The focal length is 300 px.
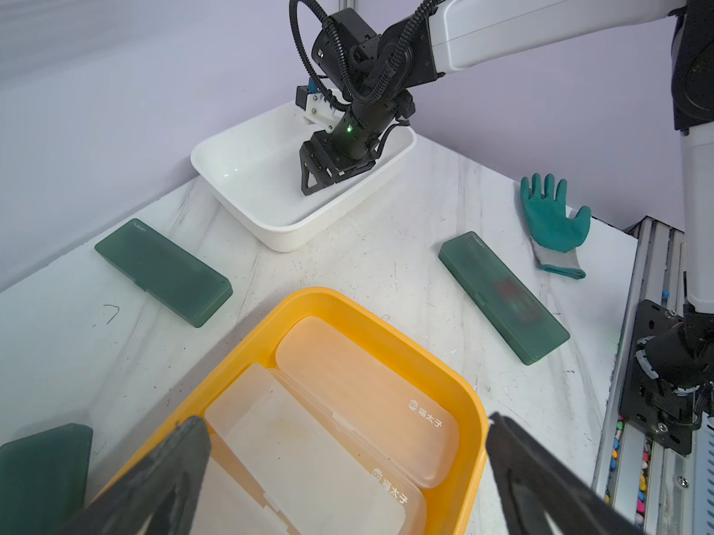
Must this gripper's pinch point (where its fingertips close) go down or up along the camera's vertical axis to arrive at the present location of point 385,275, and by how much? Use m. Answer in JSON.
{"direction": "up", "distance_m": 0.038}

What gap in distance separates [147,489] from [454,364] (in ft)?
1.25

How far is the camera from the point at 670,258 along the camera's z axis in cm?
53.3

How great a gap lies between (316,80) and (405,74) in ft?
0.49

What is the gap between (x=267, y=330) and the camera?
13.20 inches

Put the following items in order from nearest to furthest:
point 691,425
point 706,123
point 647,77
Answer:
1. point 706,123
2. point 691,425
3. point 647,77

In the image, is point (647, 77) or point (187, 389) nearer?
point (187, 389)

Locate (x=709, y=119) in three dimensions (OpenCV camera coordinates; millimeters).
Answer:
(253, -100, 217)

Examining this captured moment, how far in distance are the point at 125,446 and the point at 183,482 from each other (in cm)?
33.3

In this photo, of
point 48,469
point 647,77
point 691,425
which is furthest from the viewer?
point 647,77

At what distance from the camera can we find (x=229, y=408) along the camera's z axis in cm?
29.5

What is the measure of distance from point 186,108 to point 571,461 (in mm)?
725

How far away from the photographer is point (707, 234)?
26.3 centimetres

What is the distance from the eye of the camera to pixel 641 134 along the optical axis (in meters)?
0.52

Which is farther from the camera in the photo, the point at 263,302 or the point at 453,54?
the point at 263,302

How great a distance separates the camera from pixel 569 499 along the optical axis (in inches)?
2.55

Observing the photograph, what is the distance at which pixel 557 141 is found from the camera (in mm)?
597

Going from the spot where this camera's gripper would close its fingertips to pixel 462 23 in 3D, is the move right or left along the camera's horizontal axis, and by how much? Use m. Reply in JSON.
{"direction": "right", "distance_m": 0.097}

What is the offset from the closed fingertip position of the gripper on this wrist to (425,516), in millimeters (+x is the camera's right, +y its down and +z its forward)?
(61, 157, 173)

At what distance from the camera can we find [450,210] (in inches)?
21.98

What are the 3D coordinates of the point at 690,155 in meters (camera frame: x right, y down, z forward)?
(0.264, -0.083, 0.239)

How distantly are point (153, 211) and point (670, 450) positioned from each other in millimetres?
776

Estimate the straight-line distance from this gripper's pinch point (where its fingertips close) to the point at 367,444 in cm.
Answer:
23.2

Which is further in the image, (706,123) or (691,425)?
(691,425)

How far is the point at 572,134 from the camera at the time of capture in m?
0.58

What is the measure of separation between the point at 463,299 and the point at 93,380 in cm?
48.6

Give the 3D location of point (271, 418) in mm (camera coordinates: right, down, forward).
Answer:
(-82, 136, 292)
